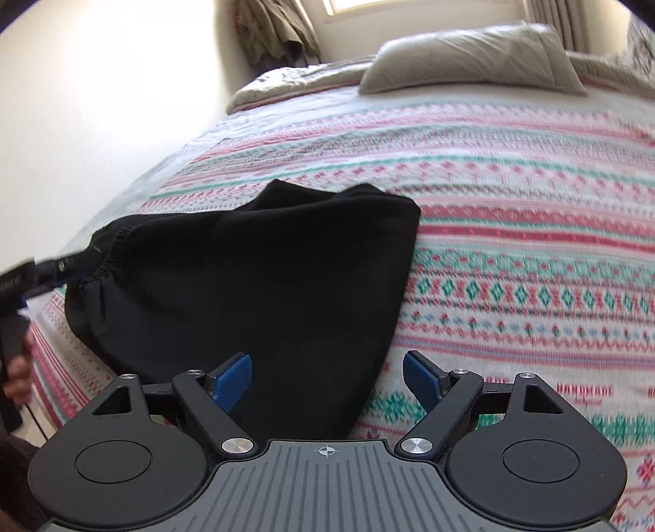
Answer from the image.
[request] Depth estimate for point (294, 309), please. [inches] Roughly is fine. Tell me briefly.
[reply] The camera is 8 inches from point (294, 309).
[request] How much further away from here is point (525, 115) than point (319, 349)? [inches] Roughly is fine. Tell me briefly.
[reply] About 9 inches further away.
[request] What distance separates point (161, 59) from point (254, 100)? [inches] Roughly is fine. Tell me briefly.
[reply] They're about 37 inches apart.
